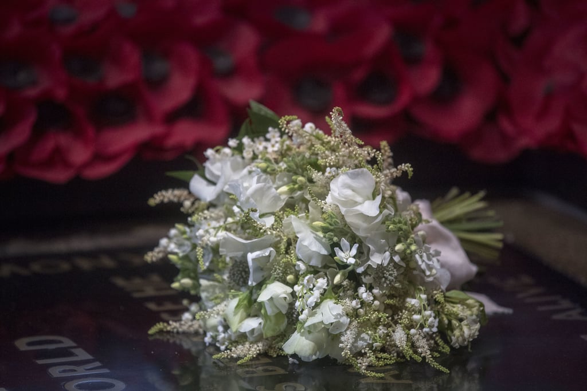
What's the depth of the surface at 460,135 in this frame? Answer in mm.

Somewhere near 1032 mm.

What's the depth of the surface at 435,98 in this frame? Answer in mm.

Somewhere near 1040 mm.

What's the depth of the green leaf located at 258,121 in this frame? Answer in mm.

Somewhere near 748 mm.

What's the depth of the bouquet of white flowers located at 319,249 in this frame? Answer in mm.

Somewhere near 667 mm.

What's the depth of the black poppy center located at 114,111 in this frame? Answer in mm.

Somewhere near 975 mm.

